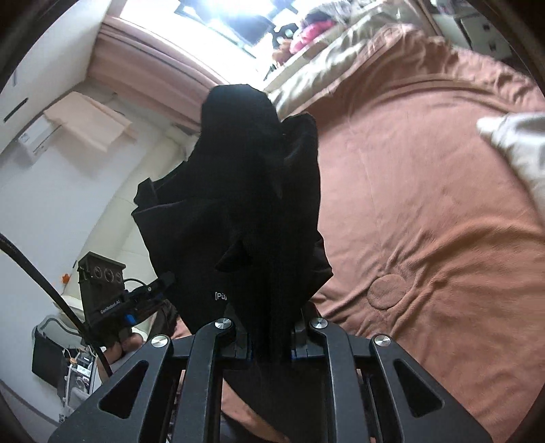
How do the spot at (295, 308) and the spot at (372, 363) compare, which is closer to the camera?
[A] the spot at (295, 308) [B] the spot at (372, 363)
B
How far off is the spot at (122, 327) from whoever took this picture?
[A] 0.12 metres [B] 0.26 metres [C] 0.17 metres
C
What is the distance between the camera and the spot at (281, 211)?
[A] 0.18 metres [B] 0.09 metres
B
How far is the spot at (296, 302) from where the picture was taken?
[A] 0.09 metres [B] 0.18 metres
A
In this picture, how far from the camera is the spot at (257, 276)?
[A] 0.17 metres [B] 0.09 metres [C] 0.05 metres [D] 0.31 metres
B
